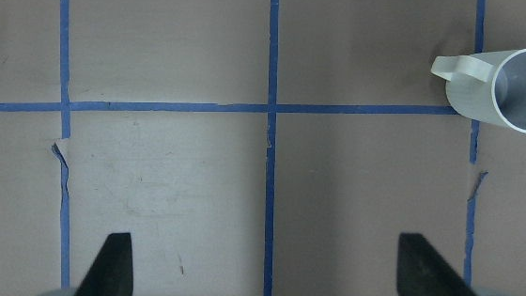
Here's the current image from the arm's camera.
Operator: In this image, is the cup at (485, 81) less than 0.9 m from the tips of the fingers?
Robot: yep
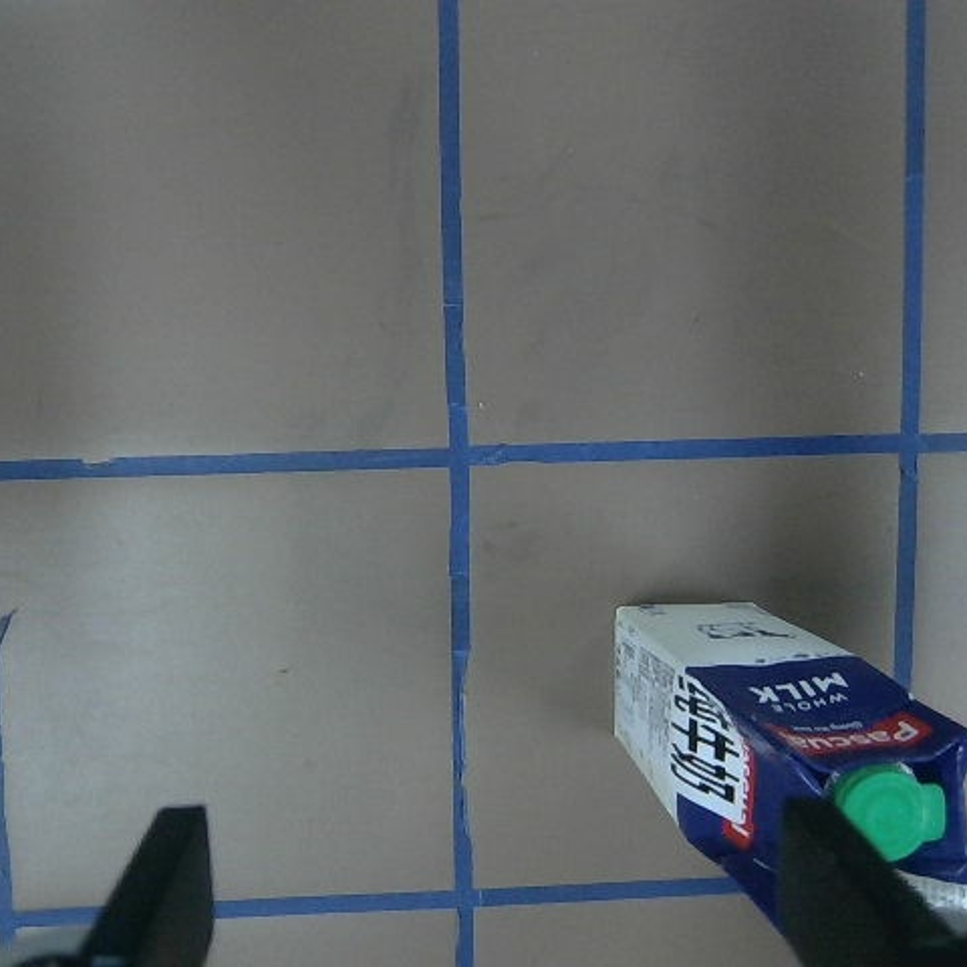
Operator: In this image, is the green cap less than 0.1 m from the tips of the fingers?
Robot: nope
